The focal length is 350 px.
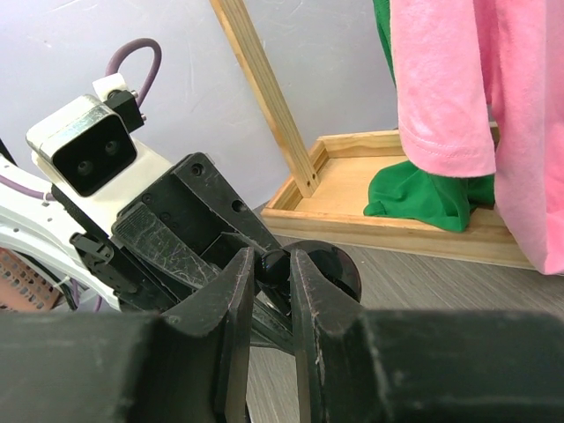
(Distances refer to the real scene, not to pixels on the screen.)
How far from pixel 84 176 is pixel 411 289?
1.250 ft

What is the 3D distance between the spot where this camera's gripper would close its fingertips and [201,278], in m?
0.051

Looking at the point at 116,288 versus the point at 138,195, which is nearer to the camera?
the point at 138,195

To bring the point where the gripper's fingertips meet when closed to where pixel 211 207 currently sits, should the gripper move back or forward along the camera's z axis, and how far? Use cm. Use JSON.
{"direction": "forward", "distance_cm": 4.9}

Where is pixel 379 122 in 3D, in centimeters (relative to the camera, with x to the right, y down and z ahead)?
(22.6, -20.5, 76.4)

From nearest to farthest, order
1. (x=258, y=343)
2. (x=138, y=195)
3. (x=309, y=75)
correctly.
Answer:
(x=258, y=343)
(x=138, y=195)
(x=309, y=75)

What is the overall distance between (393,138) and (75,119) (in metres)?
0.545

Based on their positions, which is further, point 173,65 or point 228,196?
point 173,65

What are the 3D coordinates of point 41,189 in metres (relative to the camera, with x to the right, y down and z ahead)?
(-0.243, -0.027, 0.354)

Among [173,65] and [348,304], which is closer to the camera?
[348,304]

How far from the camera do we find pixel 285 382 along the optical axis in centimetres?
40.4

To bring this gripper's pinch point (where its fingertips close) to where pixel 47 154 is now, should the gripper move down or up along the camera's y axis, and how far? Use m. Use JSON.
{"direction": "up", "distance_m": 0.047}

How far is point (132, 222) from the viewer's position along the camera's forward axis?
0.184m

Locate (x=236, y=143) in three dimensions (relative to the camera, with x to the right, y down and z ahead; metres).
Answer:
(-0.080, -0.143, 0.685)

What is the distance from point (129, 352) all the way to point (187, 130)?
65.4 centimetres

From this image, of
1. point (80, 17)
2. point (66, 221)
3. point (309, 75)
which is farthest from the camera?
point (309, 75)

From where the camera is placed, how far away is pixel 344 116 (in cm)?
73.2

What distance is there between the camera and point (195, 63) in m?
0.594

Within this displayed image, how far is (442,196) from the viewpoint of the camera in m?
0.396

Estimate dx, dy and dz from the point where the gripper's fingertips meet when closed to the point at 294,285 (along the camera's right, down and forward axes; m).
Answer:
(0.008, 0.004, -0.043)

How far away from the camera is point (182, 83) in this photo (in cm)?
60.3

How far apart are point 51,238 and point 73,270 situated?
65 mm

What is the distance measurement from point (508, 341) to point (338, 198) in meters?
0.590

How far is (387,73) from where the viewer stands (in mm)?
714

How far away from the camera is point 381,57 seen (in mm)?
695

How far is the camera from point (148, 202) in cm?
19.9

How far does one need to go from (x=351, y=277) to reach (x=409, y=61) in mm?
138
